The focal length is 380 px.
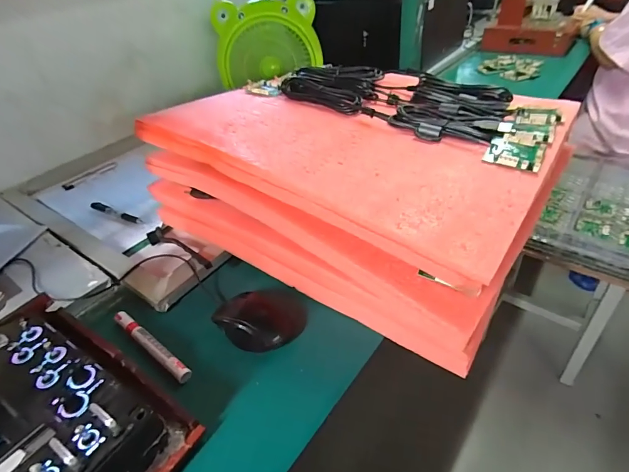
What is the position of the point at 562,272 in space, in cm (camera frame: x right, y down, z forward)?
(92.7, 13.6, 140.9)

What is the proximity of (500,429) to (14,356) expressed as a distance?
1091mm

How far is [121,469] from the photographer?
0.301m

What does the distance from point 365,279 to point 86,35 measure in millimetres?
775

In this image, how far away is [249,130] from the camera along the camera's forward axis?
0.500 metres

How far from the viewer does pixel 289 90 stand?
2.011ft

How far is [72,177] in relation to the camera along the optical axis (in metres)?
0.790

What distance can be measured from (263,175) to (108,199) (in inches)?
16.75

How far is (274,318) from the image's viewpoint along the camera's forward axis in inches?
17.57

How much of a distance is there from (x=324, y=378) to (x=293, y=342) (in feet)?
0.178

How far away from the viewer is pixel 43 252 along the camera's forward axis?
0.576 meters

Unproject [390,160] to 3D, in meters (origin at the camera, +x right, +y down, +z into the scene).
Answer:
(0.088, -0.088, 0.438)

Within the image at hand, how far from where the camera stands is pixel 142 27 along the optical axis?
2.723ft

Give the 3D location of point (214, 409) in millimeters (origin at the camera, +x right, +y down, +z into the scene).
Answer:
(-100, 174, 379)

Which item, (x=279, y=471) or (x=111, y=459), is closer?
(x=111, y=459)

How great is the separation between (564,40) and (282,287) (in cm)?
119.9

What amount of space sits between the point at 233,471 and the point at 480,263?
0.934ft

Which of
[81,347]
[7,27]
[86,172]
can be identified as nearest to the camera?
[81,347]

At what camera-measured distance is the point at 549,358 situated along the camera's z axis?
1.156 metres

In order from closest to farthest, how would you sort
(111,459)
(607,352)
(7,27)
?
1. (111,459)
2. (7,27)
3. (607,352)

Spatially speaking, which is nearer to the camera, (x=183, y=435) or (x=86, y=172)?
(x=183, y=435)

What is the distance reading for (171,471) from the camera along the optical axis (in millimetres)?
328

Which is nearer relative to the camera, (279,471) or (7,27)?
(279,471)
